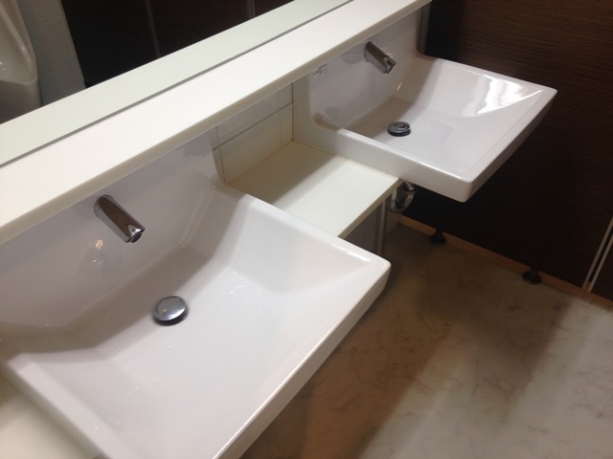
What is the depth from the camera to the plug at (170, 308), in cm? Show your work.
Opposite edges: (152, 310), (188, 310)
Physical span across the view ≈ 6.8 cm
Span in the image = 188 - 152 = 36 px
Focal length ≈ 580 px
Distance = focal length × physical span / span in the image = 580 × 6.8 / 36 = 109.6 cm
